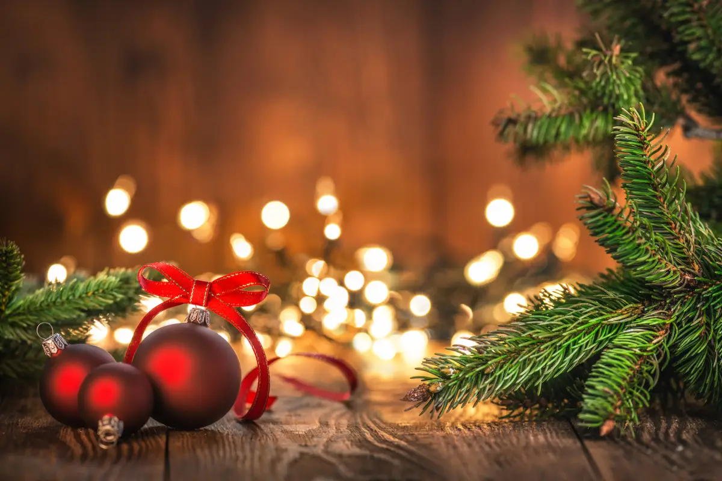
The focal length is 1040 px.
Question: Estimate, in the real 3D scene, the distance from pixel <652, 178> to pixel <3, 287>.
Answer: 39.1 cm.

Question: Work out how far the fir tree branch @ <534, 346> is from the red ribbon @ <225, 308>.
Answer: 18.4 cm.

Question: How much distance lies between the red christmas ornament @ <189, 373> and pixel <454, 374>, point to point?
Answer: 14.9 cm.

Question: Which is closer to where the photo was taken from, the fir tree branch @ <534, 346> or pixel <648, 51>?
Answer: The fir tree branch @ <534, 346>.

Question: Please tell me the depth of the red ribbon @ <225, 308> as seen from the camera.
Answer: 62.4 cm.

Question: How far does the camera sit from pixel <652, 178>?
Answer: 57.3 cm.

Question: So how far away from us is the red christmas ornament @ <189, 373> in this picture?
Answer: 59.0 cm.

